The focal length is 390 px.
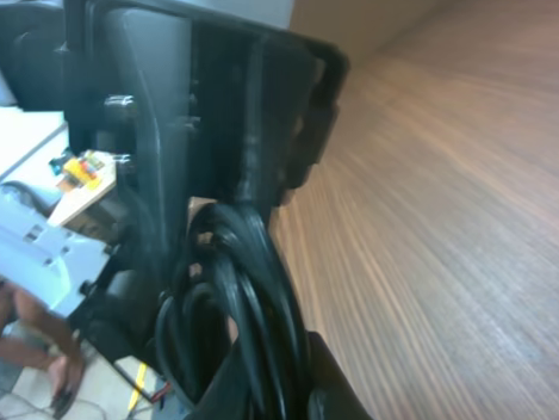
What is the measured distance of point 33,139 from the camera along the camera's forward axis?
2476 millimetres

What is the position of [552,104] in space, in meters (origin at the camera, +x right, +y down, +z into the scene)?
(0.303, -0.117, 0.418)

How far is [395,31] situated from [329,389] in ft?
2.950

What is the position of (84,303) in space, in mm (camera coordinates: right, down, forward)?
(-175, 84, 348)

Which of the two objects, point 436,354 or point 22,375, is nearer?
point 436,354

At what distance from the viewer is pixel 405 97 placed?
2.038ft

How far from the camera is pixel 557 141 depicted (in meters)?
0.379

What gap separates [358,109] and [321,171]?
160 mm

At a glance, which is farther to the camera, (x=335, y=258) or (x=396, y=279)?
(x=335, y=258)

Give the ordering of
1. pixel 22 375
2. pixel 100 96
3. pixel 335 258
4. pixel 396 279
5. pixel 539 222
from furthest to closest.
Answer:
pixel 22 375 → pixel 335 258 → pixel 396 279 → pixel 539 222 → pixel 100 96

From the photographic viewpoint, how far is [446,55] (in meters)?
0.637

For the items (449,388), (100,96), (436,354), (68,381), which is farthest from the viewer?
(68,381)

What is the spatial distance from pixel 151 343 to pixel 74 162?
2169 millimetres

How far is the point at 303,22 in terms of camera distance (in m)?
0.793

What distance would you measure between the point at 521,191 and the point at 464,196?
0.176ft

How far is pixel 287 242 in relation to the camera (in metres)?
0.531

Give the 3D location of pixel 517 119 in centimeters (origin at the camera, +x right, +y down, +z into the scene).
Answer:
(27.2, -10.2, 43.1)

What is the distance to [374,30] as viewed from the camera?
0.818 m

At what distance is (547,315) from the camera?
27.5 centimetres

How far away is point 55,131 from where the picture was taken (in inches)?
97.51

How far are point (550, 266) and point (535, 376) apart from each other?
9.1cm

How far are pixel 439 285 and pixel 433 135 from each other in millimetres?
239

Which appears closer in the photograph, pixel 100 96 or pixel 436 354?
pixel 100 96
